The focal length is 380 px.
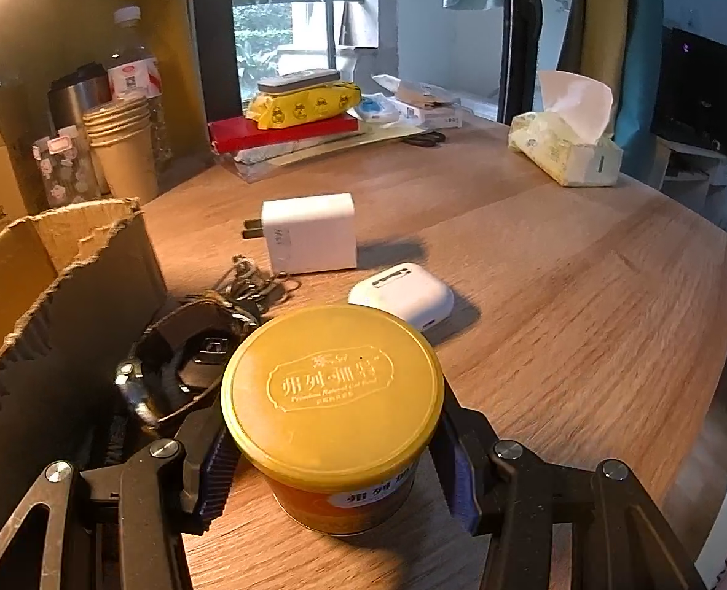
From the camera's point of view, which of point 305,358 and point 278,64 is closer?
point 305,358

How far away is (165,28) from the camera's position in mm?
320

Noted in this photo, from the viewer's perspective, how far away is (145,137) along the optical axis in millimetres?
313

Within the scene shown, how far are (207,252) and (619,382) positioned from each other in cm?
28.9

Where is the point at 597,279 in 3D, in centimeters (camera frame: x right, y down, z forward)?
(16.8, -0.9, 23.5)

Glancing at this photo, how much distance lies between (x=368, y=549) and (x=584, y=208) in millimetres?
342

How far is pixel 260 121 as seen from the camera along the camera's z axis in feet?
1.271

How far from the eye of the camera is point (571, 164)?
335 mm

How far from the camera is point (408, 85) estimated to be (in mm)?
464

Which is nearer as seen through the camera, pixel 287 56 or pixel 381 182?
pixel 381 182

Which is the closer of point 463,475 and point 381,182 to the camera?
point 463,475

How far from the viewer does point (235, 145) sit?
39.2cm

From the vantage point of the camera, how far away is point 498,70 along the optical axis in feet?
6.282

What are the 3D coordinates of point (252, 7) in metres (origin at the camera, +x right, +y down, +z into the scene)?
(-0.658, -1.785, 1.773)

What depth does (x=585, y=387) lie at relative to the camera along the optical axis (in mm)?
168

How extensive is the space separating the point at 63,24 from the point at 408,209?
47.6 centimetres

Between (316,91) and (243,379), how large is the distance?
40.8cm

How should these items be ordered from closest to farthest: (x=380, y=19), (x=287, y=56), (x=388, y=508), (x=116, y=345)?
1. (x=388, y=508)
2. (x=116, y=345)
3. (x=380, y=19)
4. (x=287, y=56)

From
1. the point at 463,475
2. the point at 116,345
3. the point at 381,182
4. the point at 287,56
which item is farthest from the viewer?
the point at 287,56

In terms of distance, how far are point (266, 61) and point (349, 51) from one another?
0.604 m

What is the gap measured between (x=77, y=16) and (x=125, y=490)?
20.52 inches

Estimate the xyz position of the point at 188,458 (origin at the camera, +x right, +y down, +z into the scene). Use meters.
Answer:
(-0.040, 0.039, 0.076)

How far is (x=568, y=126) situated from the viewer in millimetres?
355
